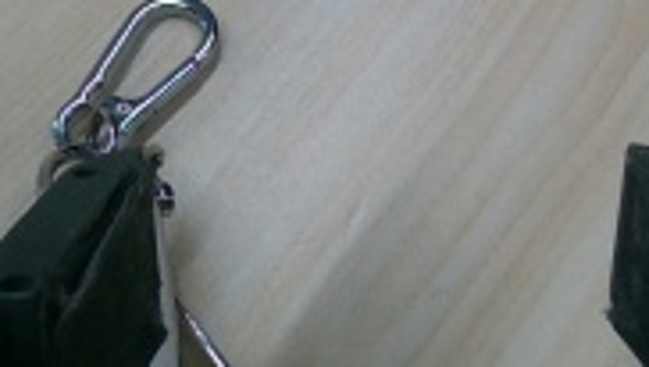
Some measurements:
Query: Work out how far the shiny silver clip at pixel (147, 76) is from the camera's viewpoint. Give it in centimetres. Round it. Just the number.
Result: 17
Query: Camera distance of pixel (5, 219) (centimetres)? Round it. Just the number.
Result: 16
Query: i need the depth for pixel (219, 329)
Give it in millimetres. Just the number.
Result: 153
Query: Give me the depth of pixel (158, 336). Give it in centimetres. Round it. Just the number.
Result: 10
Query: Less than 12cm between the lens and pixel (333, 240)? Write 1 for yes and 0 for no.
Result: 0
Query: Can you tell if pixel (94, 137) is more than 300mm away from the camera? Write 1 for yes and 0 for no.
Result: 0
